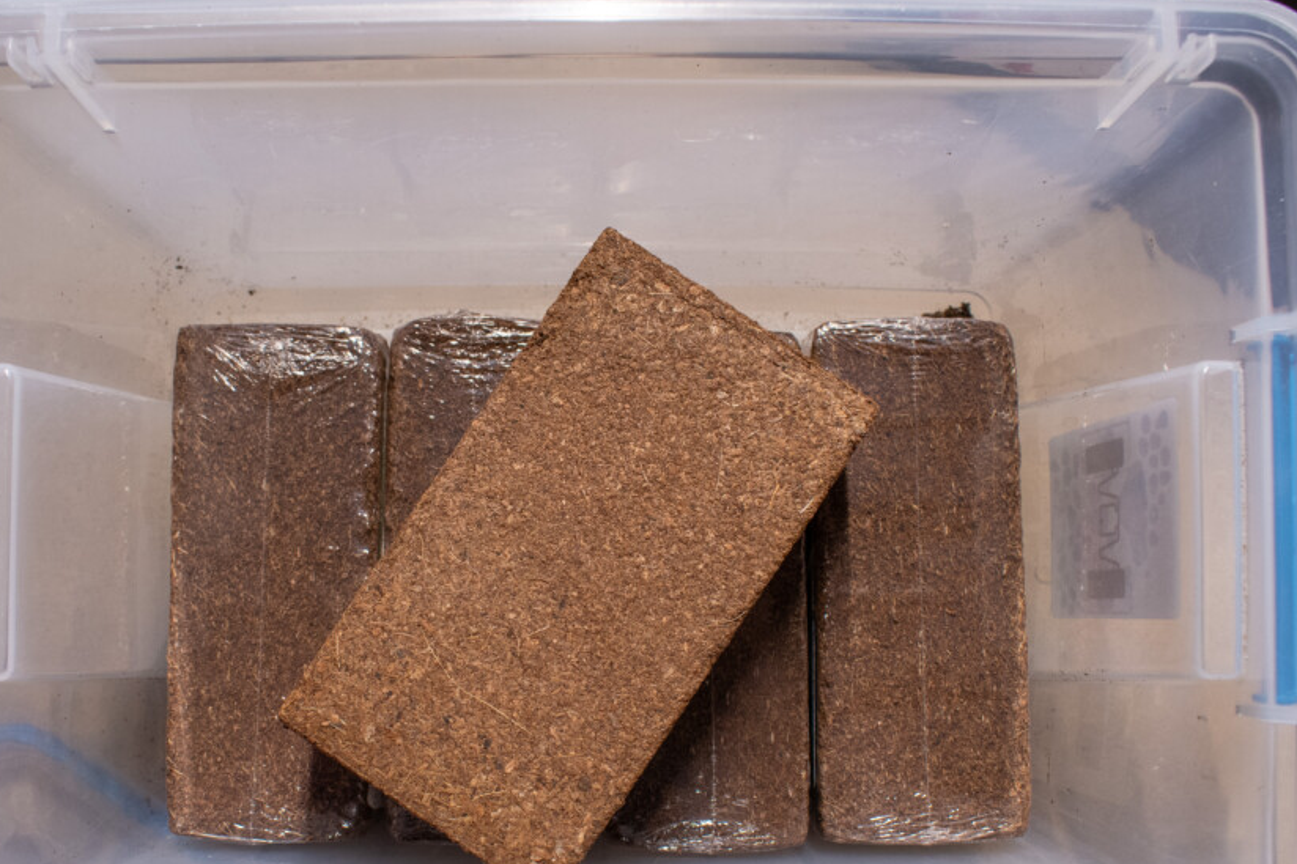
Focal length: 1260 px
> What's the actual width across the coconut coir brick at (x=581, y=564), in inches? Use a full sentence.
Edge to edge, the coconut coir brick at (x=581, y=564) spans 3.9 in.
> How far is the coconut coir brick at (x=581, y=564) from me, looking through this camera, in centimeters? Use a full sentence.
The camera is separated from the coconut coir brick at (x=581, y=564) by 37.7 cm.
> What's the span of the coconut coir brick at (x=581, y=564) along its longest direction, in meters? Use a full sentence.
A ruler laid along the coconut coir brick at (x=581, y=564) would read about 0.177 m.
